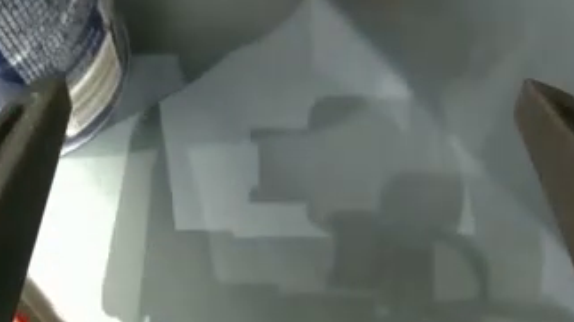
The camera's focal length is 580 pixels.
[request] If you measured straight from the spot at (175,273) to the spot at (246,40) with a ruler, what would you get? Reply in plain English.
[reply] The direct distance between the spot at (175,273) and the spot at (246,40) works out to 8.5 cm.
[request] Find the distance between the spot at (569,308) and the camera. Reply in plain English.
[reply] Looking through the camera, the spot at (569,308) is about 21.6 cm away.
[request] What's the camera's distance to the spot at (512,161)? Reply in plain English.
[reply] The camera sees the spot at (512,161) at a depth of 22.3 cm.
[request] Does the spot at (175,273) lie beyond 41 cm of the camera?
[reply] no
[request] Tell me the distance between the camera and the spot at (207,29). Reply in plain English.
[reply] The range from the camera to the spot at (207,29) is 20.7 cm.
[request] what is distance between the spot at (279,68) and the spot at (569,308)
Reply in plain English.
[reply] The direct distance between the spot at (279,68) and the spot at (569,308) works out to 13.3 cm.
